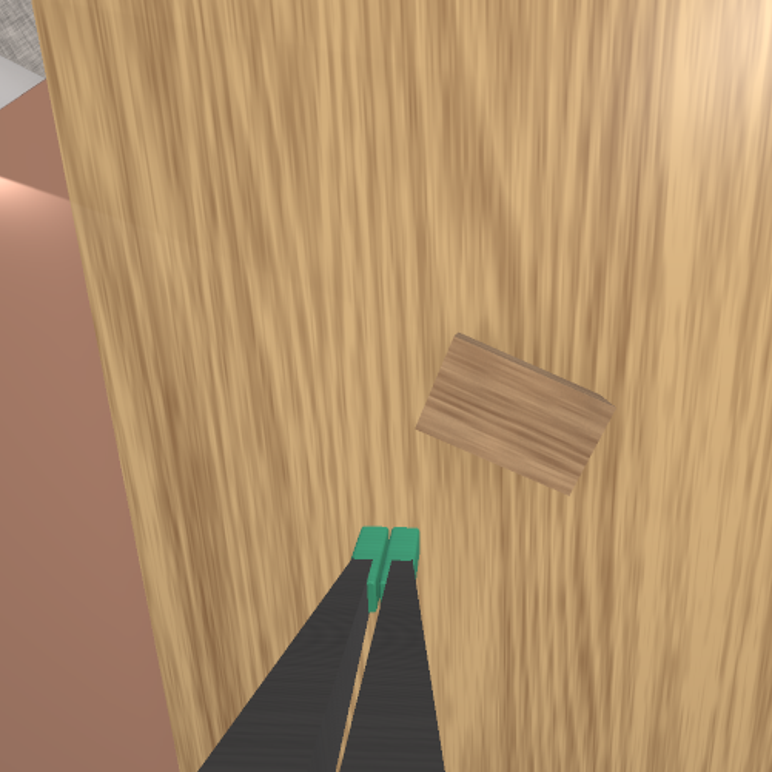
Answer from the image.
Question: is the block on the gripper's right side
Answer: Yes

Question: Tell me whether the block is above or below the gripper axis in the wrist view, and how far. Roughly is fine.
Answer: 28 mm up

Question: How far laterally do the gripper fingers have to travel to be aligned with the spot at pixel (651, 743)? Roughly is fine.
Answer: 125 mm to the right

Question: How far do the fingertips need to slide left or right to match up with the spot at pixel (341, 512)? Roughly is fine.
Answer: 36 mm to the left

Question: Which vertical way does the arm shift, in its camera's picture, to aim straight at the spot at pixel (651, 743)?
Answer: Down

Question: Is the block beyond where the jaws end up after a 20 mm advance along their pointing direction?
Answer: Yes

